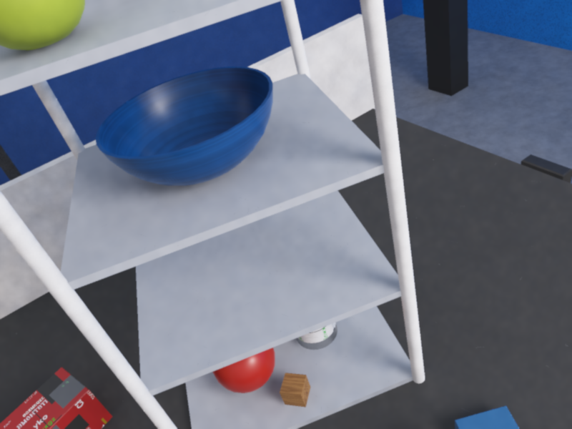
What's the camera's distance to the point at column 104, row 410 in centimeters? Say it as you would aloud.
sixty-three centimetres

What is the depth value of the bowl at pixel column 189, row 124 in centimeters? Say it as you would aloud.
fifty-one centimetres

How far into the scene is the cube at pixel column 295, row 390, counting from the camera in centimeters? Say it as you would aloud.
fifty-eight centimetres

